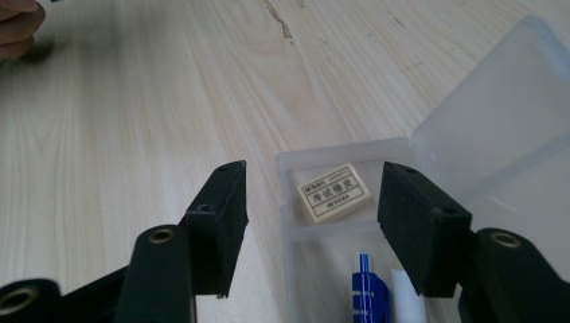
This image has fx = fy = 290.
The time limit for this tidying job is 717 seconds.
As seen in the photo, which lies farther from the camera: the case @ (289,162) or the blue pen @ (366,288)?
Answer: The case
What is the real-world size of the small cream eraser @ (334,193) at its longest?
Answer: 31 millimeters
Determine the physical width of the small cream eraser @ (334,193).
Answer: 21 millimeters
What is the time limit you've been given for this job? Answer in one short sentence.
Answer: The time limit for this job is 717 seconds.
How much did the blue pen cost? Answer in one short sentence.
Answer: I can't tell what the pen cost from a photo.
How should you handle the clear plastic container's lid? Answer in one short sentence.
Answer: I should move the lid gently so that its hinge isn't strained.
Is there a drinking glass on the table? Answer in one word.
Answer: No
